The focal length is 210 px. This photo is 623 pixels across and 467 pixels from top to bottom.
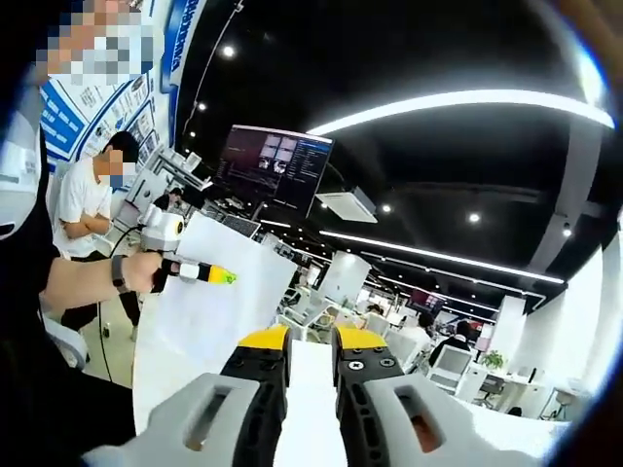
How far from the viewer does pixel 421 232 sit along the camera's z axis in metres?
3.916

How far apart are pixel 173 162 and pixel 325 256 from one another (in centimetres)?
478.2

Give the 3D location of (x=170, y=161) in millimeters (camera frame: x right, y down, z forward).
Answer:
(-3299, -1765, 3732)

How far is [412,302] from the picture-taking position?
2.756m

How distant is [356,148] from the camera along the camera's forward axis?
2821mm

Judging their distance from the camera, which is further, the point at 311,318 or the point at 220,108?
the point at 220,108

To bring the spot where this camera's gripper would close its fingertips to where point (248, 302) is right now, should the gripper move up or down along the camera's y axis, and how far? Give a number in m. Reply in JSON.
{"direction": "down", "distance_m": 0.062}

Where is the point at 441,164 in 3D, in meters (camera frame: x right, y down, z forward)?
(1.734, -0.958, 2.230)

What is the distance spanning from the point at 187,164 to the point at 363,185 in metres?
3.964

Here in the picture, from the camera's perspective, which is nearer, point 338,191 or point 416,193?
point 416,193

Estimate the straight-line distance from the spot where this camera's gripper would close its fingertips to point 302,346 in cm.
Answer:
77.8

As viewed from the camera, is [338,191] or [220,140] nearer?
[338,191]

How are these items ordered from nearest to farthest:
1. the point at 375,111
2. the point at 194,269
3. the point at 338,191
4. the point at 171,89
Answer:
the point at 194,269 → the point at 375,111 → the point at 171,89 → the point at 338,191

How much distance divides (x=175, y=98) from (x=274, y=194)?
315.2 centimetres

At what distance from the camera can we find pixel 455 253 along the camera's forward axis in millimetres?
3852

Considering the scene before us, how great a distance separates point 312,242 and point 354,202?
2.644 meters

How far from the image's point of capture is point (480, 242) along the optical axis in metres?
2.983

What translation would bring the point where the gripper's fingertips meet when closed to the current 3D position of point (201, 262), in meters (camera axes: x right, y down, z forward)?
(-0.197, -0.012, 0.179)

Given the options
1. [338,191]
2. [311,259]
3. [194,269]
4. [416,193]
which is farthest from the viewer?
[311,259]

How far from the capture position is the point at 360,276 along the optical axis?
563.7cm

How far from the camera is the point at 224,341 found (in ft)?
1.068

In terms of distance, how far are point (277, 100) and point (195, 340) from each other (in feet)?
10.350

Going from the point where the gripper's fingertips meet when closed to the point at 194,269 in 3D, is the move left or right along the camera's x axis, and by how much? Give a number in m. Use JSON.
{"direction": "left", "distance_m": 0.197}

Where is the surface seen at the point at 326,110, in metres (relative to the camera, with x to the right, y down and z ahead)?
(0.199, -1.710, 2.403)

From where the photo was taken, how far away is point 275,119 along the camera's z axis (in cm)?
295.8

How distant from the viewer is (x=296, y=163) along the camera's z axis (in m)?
0.854

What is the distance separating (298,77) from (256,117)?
131.2cm
